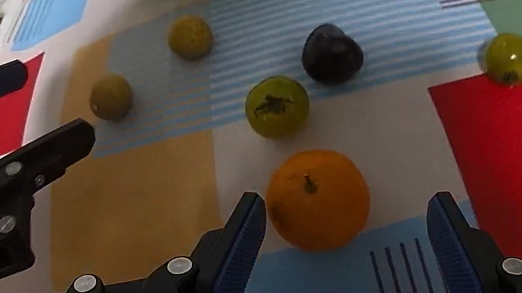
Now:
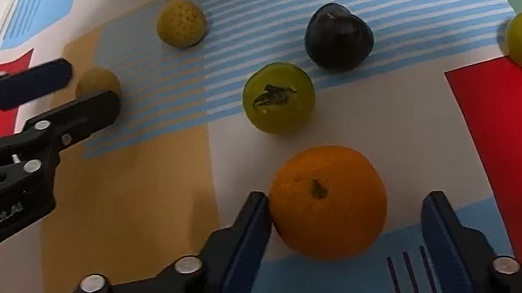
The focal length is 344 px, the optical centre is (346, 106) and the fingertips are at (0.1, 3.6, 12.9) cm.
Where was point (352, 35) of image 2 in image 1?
[344, 54]
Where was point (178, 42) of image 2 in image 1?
[186, 53]
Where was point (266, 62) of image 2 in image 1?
[267, 75]
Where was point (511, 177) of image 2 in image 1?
[487, 184]
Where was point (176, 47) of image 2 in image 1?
[184, 58]
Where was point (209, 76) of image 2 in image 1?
[214, 85]
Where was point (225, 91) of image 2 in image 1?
[229, 100]
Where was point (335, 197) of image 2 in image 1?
[323, 195]
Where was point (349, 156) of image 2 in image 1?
[337, 159]
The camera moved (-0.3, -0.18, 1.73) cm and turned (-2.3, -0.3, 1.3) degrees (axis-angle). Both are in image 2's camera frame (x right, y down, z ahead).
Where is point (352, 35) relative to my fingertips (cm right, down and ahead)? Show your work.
In image 1: (344, 54)
Lens distortion: small
Corrected for the turn = (344, 54) rotated by (2.3, 0.3, -1.3) degrees = (344, 40)
Parallax in x = 344 − 352 = -8 px, too small to triangulate
Depth ≈ 13.8 cm
Right of the camera = (x − centre x) × depth / focal length = (352 − 346) × 13.8 / 344 = 0.2 cm
Down from the camera = (y − centre y) × depth / focal length = (35 − 106) × 13.8 / 344 = -2.8 cm
Offset = (right, down, depth) − fingertips = (0.2, -2.8, 13.8) − (0.1, 3.6, 12.9) = (0.1, -6.4, 0.9) cm
Would the fingertips close on that exact spot? no
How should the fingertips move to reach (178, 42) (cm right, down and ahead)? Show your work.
In image 1: (186, 53)
Lens distortion: too large to triangulate
Depth ≈ 16.2 cm
Right of the camera ≈ -8.8 cm
Down from the camera ≈ -3.4 cm
Offset = (right, down, depth) − fingertips = (-8.8, -3.4, 16.2) − (0.1, 3.6, 12.9) = (-8.9, -7.0, 3.3) cm
Would the fingertips close on that exact spot? no
